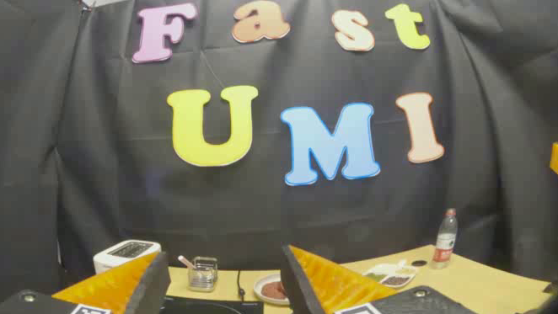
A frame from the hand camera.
Distance of the spot at pixel [313, 186] from camera < 200 centimetres?
Yes.
What is the direct line distance between the small dish at pixel [269, 289] and the spot at pixel [74, 121]? Round it.
111 centimetres.
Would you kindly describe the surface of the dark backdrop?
Plain black with creases and folds
From where this photo was taken, how far away is the small dish at pixel [269, 289]? Round it.
73 centimetres.
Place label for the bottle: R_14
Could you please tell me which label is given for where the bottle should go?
R_14
The spot at pixel [241, 221] — depth? Round it.
97 centimetres.
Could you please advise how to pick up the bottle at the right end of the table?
Grip its body gently, keeping it upright
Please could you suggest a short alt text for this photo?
Robot gripper facing a table and lettered backdrop
